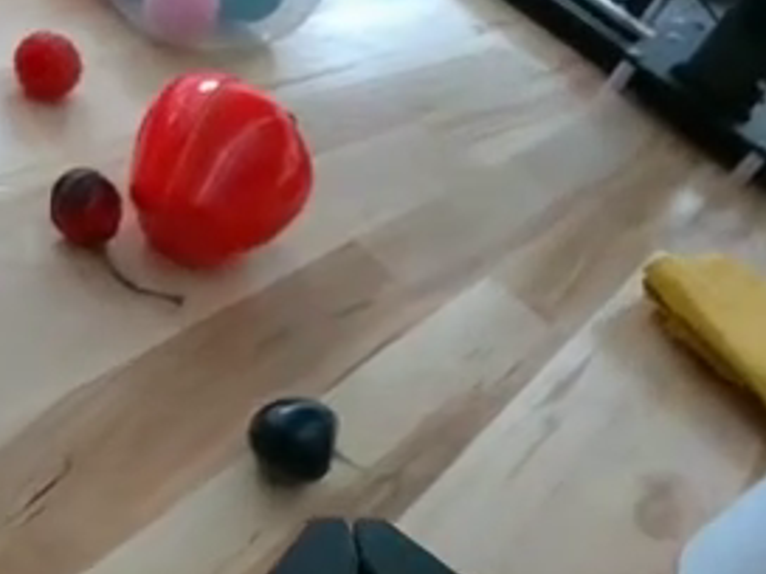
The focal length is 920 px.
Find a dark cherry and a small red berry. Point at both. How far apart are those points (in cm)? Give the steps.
Dark cherry: pixel (291, 431), depth: about 24.8 cm
Small red berry: pixel (85, 198), depth: about 28.1 cm
Offset in the image plane: about 9.5 cm
Depth offset = 28.1 - 24.8 = 3.3 cm
Straight-line distance = sqrt(offset in the image plane^2 + depth offset^2) = sqrt(9.5^2 + 3.3^2) = 10.1 cm
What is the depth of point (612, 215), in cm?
48.4
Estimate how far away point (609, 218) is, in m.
0.48
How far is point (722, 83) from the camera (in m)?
0.62
